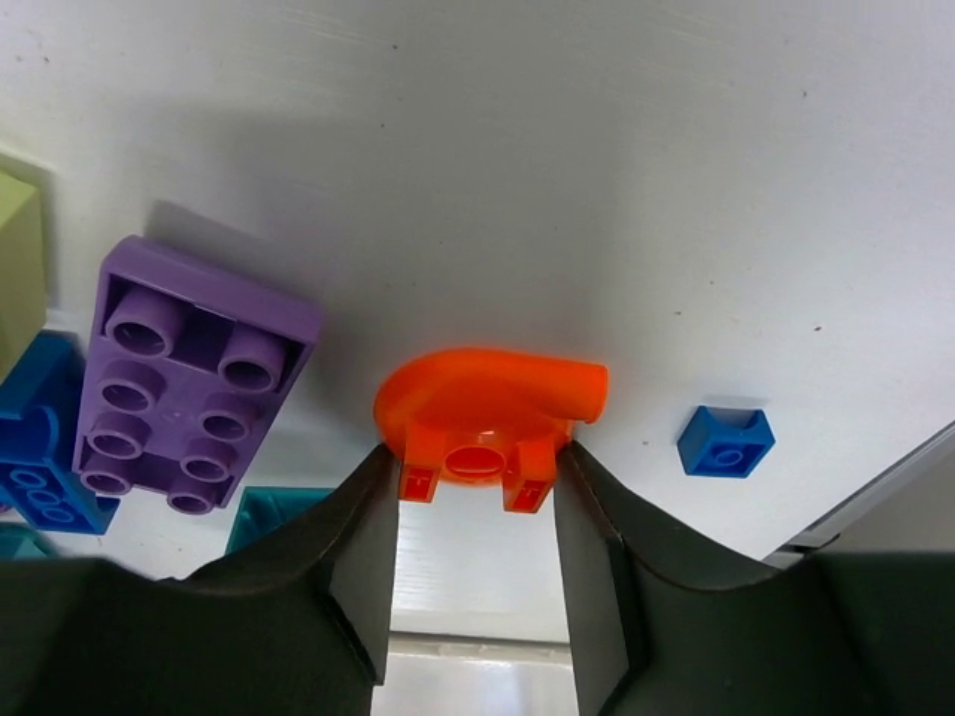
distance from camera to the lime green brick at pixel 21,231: 8.7 cm
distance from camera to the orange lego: 12.4 cm
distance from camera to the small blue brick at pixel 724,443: 13.4 cm
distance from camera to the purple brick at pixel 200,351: 9.5 cm
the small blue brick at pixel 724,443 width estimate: 2.0 cm
